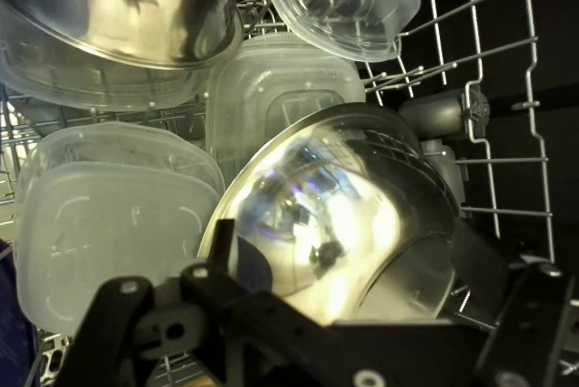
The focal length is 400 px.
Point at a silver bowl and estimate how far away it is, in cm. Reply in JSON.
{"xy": [167, 34], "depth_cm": 29.1}
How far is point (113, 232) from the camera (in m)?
0.308
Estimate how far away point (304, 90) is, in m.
0.328
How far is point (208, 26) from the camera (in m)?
0.313
